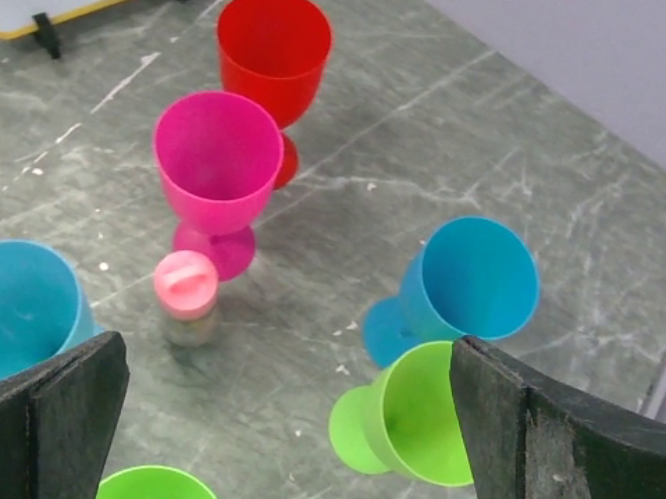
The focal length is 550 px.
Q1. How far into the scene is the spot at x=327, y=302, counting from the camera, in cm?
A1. roughly 50.3 cm

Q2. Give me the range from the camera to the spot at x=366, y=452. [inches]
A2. roughly 17.9 in

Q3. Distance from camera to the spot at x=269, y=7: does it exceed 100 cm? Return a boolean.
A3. false

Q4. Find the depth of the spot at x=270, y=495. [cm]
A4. roughly 43.0 cm

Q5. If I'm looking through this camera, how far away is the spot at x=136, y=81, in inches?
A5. roughly 21.6 in

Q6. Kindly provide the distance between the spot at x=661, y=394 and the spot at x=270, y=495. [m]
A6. roughly 0.404 m

